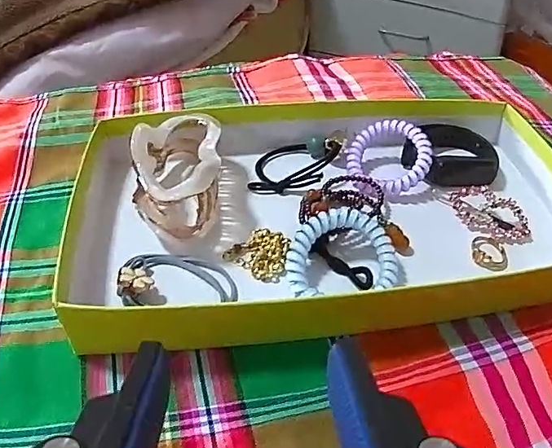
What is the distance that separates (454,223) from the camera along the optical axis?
10.75 inches

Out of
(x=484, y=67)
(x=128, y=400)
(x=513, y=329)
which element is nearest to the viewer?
(x=128, y=400)

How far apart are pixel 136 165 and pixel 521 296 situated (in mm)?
199

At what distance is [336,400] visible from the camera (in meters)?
0.110

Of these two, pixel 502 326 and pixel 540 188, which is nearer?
pixel 502 326

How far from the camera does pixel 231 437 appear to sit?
7.11 inches

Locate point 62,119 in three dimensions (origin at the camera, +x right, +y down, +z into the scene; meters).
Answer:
(-0.154, -0.076, 0.335)

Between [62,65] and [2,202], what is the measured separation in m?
0.300

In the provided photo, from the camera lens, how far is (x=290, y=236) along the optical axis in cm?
26.0

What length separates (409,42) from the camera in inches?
35.83

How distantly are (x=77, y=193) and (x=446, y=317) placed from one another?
7.42 inches

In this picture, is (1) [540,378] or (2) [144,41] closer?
(1) [540,378]

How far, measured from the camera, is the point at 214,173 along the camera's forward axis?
24.2cm

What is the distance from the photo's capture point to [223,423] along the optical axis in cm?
18.5

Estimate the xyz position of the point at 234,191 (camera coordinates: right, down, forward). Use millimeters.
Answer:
(-24, -18, 287)

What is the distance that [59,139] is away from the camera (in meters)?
0.323

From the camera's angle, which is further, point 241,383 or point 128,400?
point 241,383

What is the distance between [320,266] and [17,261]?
16.0cm

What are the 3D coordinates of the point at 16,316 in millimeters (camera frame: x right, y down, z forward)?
(-125, 45, 217)

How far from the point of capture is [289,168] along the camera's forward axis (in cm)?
30.5

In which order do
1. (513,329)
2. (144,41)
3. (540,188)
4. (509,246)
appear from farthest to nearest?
1. (144,41)
2. (540,188)
3. (509,246)
4. (513,329)

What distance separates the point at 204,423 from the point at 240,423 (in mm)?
14

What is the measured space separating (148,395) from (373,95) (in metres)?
0.318
